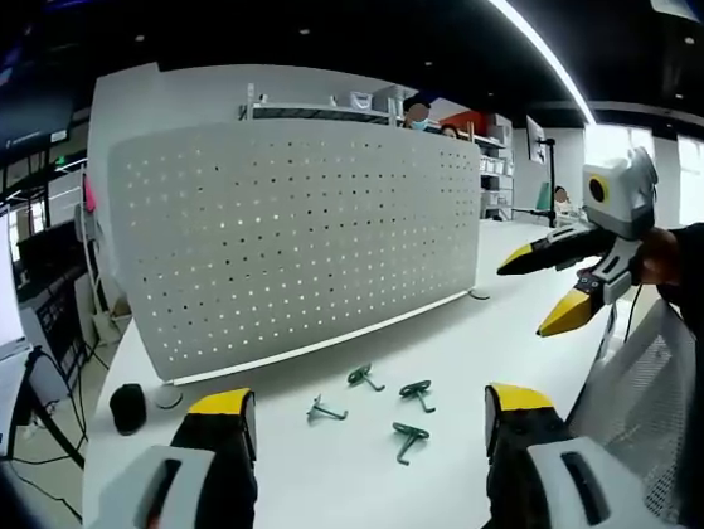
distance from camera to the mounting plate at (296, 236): 39 centimeters
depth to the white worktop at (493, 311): 52 centimeters
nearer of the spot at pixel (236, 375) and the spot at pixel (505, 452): the spot at pixel (505, 452)
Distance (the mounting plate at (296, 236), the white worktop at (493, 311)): 44 centimeters
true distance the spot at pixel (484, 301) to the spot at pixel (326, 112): 246 centimeters
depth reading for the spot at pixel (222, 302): 35 centimeters
